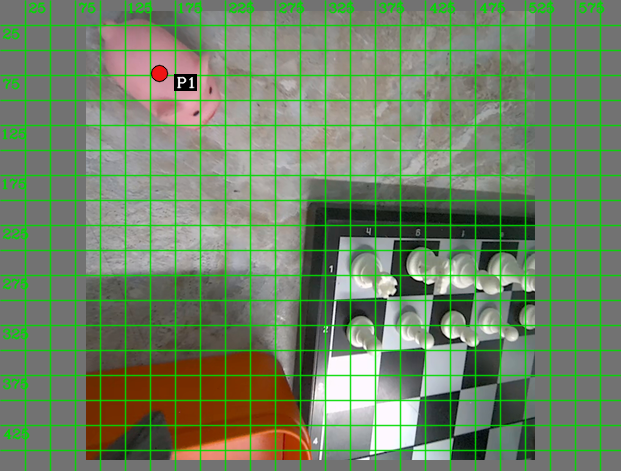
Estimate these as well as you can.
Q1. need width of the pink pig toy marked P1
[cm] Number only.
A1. 2.8

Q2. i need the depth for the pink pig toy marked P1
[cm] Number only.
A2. 15.1

